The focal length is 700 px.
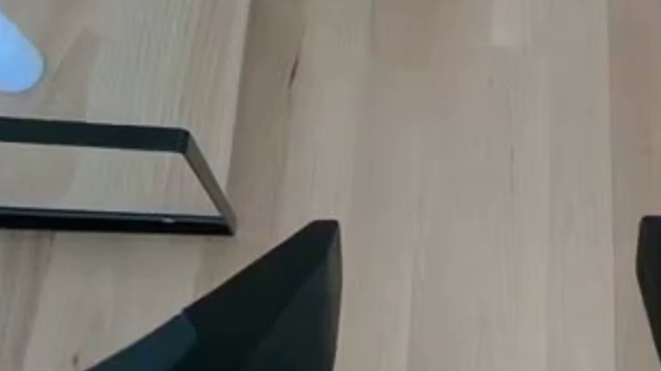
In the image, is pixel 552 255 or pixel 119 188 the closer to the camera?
pixel 119 188

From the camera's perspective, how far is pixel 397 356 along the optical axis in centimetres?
46.3

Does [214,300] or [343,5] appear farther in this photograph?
[343,5]

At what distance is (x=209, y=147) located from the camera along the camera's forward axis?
45.2 centimetres

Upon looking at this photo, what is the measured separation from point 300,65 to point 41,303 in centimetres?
23.1

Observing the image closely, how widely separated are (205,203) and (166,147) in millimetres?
136

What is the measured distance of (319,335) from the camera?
9.0 cm

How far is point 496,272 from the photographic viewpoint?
1.560 ft

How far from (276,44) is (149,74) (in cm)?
10.0

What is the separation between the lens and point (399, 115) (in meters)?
0.51

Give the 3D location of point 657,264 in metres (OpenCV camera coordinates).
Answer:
(0.047, 0.011, 0.096)

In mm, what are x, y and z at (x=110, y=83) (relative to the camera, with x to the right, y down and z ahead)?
(-139, -67, 465)

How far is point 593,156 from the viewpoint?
496 mm

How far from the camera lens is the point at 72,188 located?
1.464 ft

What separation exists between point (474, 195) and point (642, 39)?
19.3 centimetres

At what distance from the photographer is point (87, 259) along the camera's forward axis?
1.581 feet

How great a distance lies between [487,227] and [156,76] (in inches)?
9.65

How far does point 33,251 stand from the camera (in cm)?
48.4

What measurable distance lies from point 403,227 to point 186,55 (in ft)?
0.61

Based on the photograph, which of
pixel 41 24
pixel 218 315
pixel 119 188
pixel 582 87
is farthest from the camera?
pixel 582 87

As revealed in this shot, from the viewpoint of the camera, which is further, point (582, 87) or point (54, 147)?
point (582, 87)

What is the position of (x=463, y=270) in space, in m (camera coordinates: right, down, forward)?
(0.093, 0.058, 0.476)

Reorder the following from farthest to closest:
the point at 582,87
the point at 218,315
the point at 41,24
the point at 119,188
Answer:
1. the point at 582,87
2. the point at 41,24
3. the point at 119,188
4. the point at 218,315
